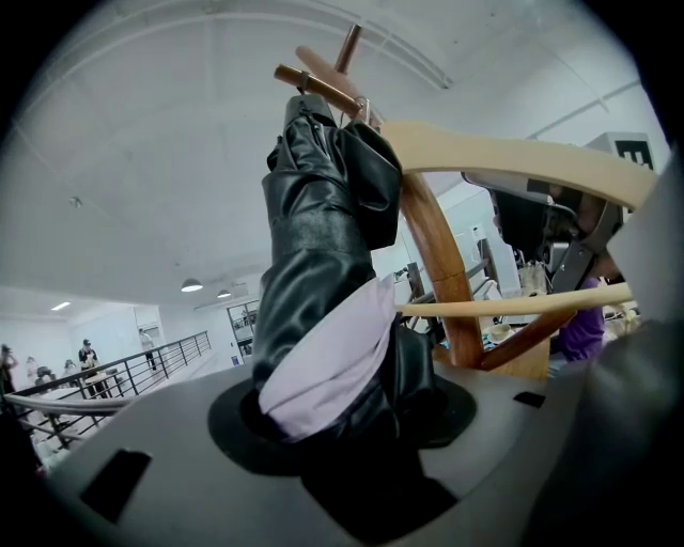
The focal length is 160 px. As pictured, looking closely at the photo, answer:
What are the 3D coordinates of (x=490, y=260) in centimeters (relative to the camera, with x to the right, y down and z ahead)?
(192.1, -17.8, 164.4)

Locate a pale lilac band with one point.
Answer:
[331, 371]

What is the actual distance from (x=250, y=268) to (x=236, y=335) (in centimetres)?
279.9

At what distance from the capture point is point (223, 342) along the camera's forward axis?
528.1 centimetres

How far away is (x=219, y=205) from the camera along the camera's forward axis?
2.694 m

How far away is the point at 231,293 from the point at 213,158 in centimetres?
501.7

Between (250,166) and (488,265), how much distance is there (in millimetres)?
3889

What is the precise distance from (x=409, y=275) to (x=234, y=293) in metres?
6.000

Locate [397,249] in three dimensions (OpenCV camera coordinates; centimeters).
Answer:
(174.1, -76.3, 484.3)

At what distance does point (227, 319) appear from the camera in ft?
18.482

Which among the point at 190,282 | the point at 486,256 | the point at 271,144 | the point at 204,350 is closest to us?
the point at 486,256

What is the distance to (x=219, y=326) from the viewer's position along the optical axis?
541.4cm

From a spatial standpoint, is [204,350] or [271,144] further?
[204,350]

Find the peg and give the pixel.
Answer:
[321,84]

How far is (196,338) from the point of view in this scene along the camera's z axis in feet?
15.356

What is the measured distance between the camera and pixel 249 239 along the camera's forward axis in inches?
170.17

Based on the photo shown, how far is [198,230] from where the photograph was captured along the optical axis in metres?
2.933

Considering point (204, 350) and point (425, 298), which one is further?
point (204, 350)

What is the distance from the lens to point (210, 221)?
2922mm
